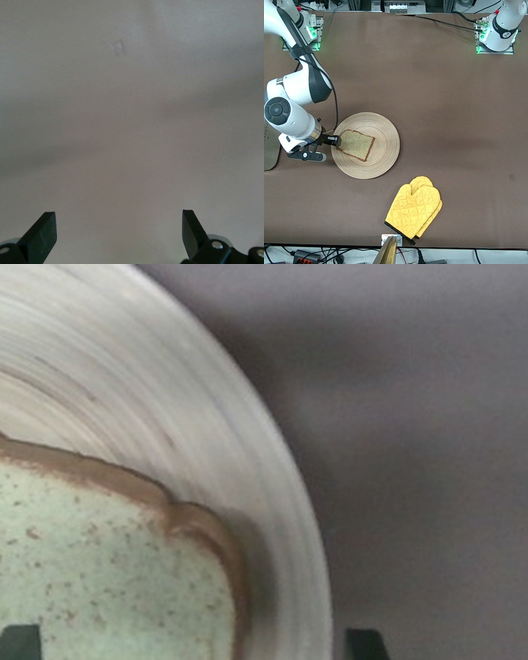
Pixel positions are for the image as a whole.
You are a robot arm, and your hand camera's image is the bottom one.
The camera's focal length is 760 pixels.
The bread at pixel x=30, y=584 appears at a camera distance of 26 centimeters.
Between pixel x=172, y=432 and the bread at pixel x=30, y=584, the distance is 7 centimeters.
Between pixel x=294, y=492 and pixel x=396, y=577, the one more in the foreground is pixel x=294, y=492.
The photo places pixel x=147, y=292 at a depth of 23 centimeters.
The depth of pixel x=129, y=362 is 25 centimeters.
